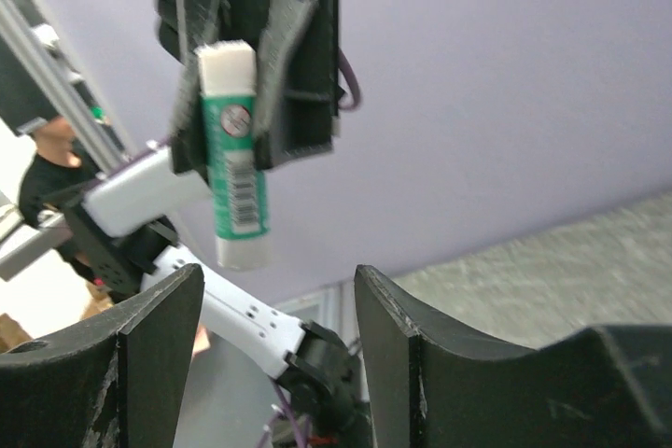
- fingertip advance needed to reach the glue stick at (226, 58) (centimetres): 4
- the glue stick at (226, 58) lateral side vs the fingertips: left
